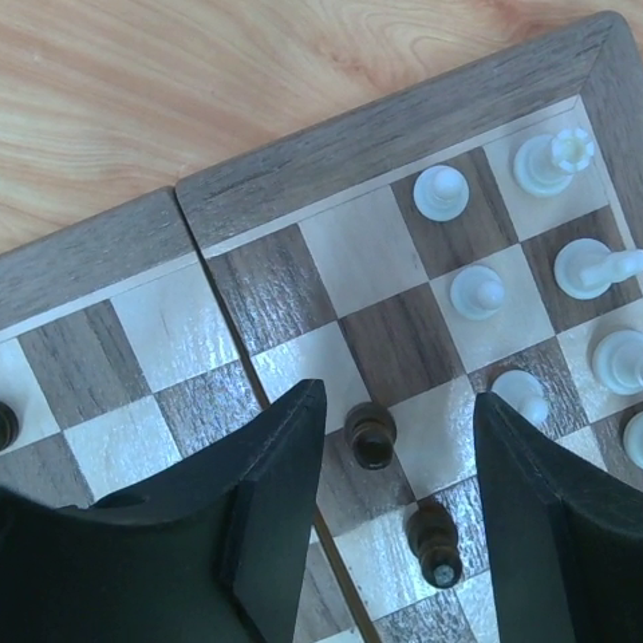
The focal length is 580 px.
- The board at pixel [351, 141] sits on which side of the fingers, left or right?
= left
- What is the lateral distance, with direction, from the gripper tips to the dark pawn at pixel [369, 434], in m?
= left: 0.007
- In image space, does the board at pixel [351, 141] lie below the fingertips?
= no
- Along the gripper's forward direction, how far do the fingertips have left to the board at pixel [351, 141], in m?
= 0.067
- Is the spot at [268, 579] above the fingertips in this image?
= no
